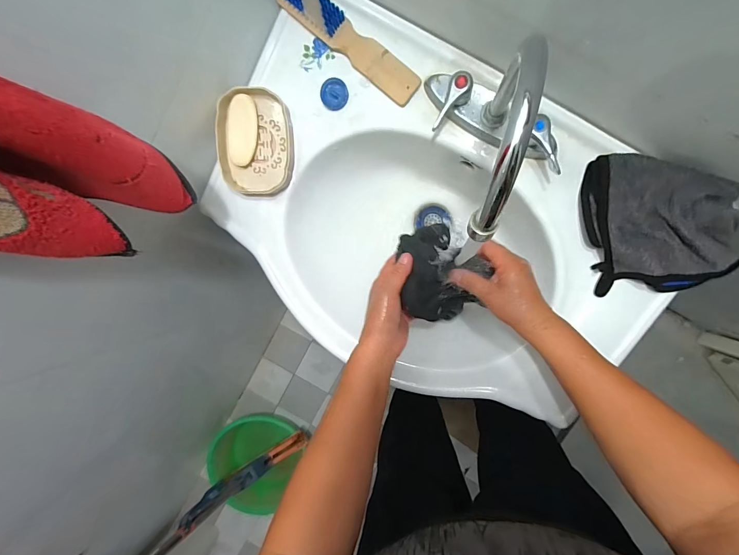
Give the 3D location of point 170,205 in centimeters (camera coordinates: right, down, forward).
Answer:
(-19.1, -6.8, 34.6)

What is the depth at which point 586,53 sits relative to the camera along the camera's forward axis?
0.396 m

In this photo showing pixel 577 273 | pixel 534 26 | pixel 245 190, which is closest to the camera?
pixel 534 26

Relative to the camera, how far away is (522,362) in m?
0.480

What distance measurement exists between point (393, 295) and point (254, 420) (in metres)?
1.162

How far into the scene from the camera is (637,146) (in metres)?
0.420

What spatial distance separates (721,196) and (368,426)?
1.491ft

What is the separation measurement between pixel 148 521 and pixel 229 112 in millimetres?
1313

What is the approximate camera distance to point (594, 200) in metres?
0.419

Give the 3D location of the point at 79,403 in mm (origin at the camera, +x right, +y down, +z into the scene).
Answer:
(-633, 276, 786)

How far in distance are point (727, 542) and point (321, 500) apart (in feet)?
1.040

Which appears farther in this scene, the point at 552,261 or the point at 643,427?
the point at 552,261

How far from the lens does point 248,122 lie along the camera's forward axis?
48.1 cm

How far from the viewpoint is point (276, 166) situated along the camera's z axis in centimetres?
49.7

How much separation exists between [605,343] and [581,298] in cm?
6.4

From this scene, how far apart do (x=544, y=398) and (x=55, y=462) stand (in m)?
0.984

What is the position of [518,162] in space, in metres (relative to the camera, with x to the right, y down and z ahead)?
(0.102, -0.078, 0.238)

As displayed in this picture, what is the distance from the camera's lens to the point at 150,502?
1113 millimetres

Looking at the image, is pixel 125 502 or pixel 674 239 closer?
pixel 674 239

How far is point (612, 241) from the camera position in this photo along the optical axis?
409 millimetres

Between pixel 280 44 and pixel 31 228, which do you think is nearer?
pixel 31 228

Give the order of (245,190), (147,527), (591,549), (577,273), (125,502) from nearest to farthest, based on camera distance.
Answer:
(591,549) < (577,273) < (245,190) < (125,502) < (147,527)

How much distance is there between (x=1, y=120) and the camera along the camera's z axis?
208 millimetres
